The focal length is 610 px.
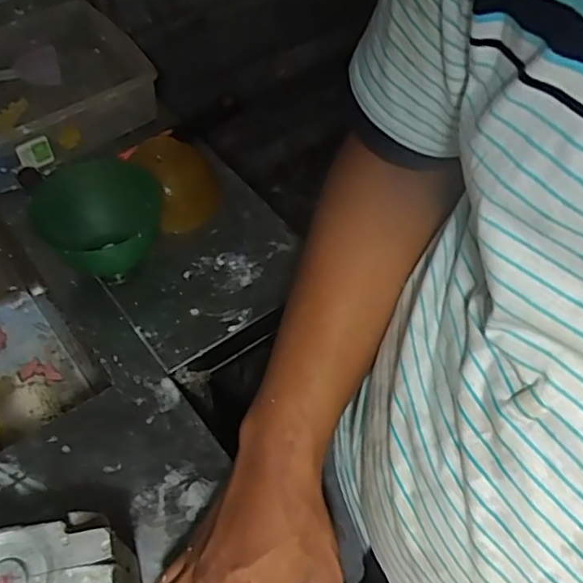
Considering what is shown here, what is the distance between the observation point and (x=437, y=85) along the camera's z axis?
34.4cm

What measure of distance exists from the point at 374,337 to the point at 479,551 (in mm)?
157

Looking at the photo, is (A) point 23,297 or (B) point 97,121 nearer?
(B) point 97,121

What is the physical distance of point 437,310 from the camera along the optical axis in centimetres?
36.4

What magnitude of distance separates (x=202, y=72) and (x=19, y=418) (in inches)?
21.32

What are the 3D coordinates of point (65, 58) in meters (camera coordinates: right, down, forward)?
(-0.277, -0.283, 0.763)

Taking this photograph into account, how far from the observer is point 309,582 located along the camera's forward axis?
358 mm

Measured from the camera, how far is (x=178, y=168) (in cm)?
64.7

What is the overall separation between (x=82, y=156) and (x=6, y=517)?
41.9 cm

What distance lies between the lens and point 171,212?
641mm

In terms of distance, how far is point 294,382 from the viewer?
39.2cm

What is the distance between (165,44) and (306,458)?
2.175 feet

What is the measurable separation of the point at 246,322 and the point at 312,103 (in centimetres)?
52.6

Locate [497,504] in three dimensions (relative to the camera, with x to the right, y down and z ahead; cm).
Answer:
(9.4, 9.8, 27.9)

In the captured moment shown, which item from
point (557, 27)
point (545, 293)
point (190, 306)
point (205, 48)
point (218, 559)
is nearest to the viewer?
point (557, 27)

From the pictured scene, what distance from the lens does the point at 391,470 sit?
1.116ft

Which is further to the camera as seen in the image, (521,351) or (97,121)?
(97,121)

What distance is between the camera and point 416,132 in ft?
1.219

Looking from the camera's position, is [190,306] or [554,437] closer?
[554,437]

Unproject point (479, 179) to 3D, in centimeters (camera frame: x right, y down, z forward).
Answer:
(8.0, -4.7, 27.4)

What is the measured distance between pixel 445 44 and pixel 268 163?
722mm

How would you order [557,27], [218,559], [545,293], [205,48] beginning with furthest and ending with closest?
[205,48], [218,559], [545,293], [557,27]

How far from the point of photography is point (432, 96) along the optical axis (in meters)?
0.350
